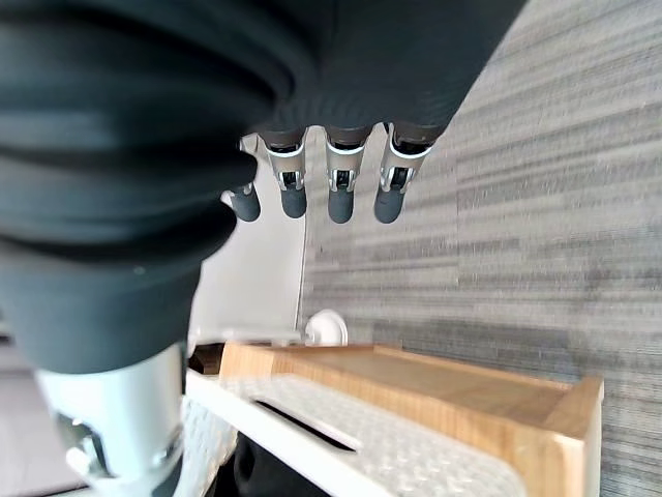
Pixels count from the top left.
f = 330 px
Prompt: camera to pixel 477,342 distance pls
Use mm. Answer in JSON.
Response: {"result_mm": 589}

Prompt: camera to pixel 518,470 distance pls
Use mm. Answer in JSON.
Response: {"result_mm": 187}

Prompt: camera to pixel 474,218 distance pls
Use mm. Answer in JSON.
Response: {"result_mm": 620}

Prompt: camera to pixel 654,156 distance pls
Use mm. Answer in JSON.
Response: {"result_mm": 459}

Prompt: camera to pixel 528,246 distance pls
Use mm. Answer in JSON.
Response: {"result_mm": 556}

